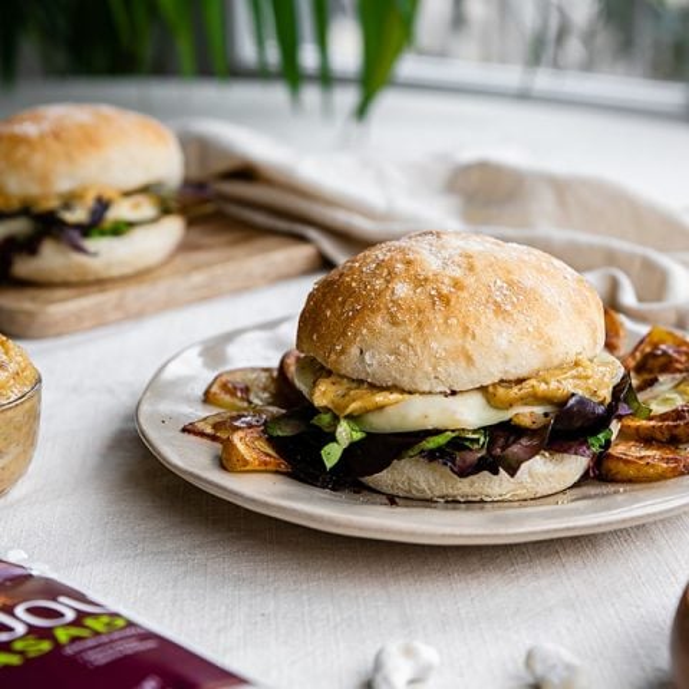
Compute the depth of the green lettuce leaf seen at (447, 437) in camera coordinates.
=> Approx. 572 mm.
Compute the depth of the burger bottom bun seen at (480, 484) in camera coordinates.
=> Approx. 577 mm.
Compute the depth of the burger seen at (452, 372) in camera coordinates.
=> Approx. 579 mm.
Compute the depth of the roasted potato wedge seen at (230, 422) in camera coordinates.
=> Approx. 623 mm.
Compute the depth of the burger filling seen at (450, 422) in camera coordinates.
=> Approx. 574 mm.
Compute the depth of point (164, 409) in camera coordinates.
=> Approx. 642 mm.
